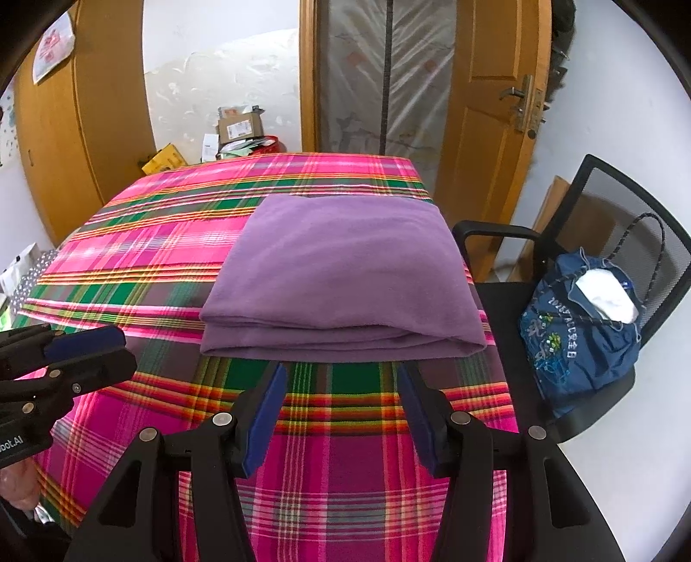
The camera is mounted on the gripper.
Need depth of the spot at pixel (154,395) from the camera.
A) 16.4 centimeters
B) 11.0 centimeters
C) 7.4 centimeters
D) 24.4 centimeters
A)
Need depth of the cloth at (346,276) from the camera.
A) 20.6 centimeters
B) 10.7 centimeters
A)
Need depth of the spot at pixel (511,277) from the camera.
A) 184.6 centimeters
B) 332.8 centimeters
C) 102.4 centimeters
C)
Need depth of the spot at pixel (192,242) from the camera.
A) 30.5 centimeters
B) 14.5 centimeters
A)
Need depth of the wooden door at (488,129) from the camera.
A) 40.8 centimeters
B) 72.2 centimeters
B)
Need depth of the spot at pixel (221,161) from the camera.
A) 55.5 centimeters
B) 33.2 centimeters
C) 19.9 centimeters
A)
Is the separation between the spot at pixel (346,93) and the camera under 220 centimeters?
A) Yes
B) No
A)
What distance is the spot at pixel (398,201) from the camera at?
A) 129.2 centimeters
B) 29.1 centimeters
C) 47.8 centimeters
D) 78.6 centimeters
B)
